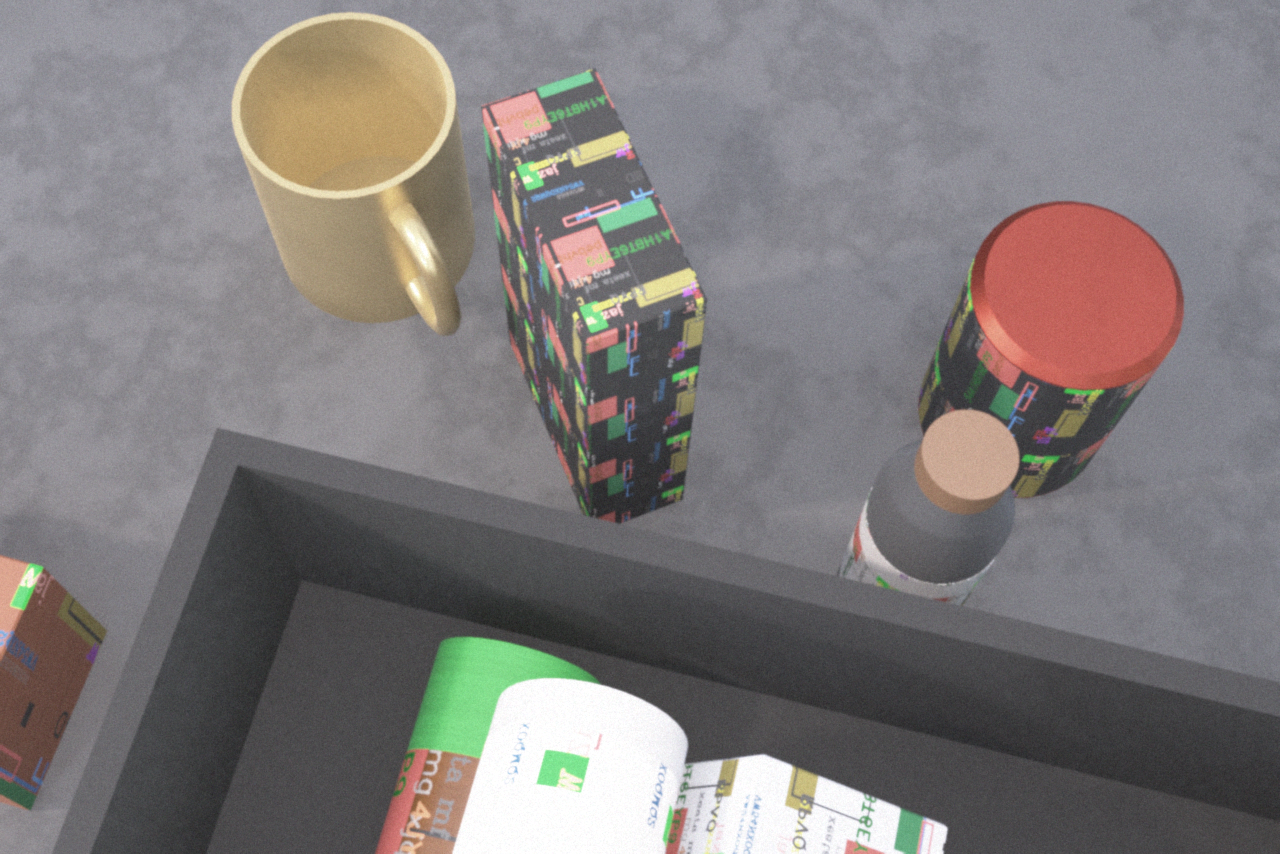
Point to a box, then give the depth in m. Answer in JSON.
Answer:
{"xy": [595, 295], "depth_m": 0.478}

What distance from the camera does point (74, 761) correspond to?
23.13 inches

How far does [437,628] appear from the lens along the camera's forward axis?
1.993 ft

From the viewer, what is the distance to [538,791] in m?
0.468

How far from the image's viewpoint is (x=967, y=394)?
58.3 cm

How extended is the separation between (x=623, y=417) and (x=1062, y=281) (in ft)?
0.522

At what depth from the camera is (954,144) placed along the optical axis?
27.68 inches

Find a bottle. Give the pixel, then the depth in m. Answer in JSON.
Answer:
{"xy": [938, 510], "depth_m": 0.504}

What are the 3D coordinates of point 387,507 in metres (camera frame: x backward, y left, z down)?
(-0.509, 0.080, 0.026)

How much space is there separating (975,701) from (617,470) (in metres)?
0.148

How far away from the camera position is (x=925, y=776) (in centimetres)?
58.8

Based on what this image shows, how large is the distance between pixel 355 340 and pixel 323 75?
107 millimetres

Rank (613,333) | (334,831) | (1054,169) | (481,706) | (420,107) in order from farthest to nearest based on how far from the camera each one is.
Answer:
1. (1054,169)
2. (420,107)
3. (334,831)
4. (481,706)
5. (613,333)

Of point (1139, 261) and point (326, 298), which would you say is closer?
point (1139, 261)

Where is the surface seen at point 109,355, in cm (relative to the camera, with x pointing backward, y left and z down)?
(-65.4, 21.7, -2.9)

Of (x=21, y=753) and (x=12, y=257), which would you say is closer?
(x=21, y=753)

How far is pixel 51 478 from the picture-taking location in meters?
0.632

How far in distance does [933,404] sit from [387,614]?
0.225 metres

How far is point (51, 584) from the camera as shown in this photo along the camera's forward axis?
0.547 m
